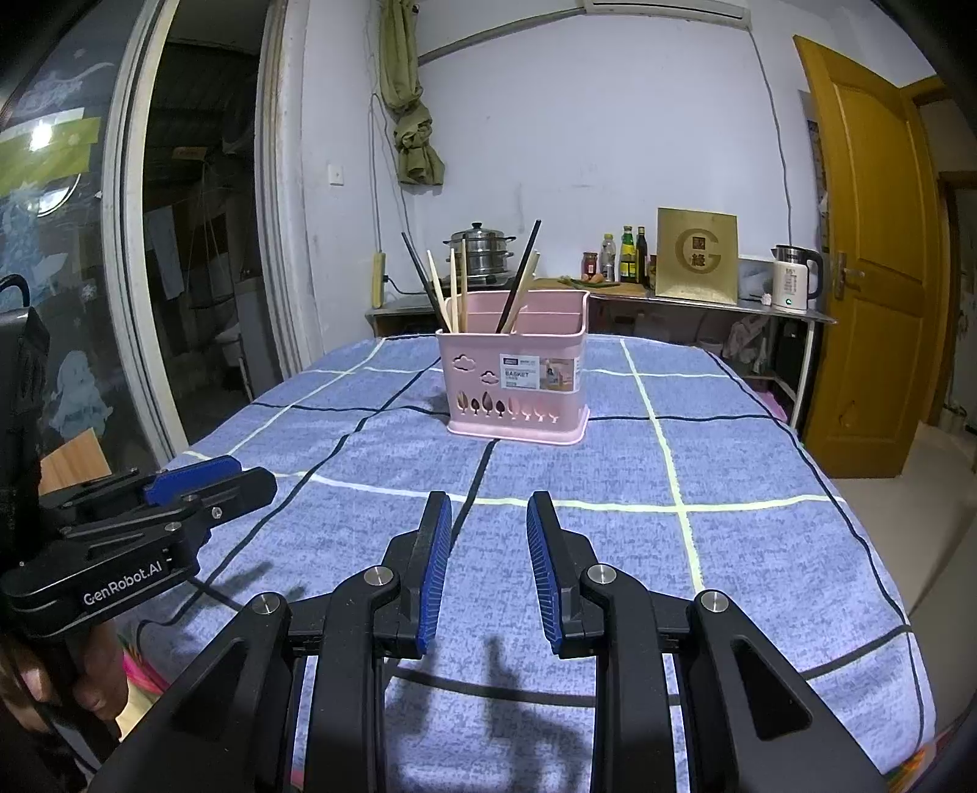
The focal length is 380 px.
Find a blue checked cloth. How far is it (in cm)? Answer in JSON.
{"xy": [687, 488], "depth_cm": 27.5}
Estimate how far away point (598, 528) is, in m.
0.253
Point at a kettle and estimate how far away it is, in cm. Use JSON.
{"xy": [792, 276], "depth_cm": 90.1}
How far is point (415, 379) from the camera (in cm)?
56.3
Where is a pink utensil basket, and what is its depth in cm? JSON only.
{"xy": [513, 387], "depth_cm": 36.4}
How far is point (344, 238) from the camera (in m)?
1.281
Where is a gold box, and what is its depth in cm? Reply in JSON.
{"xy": [697, 243], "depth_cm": 100.2}
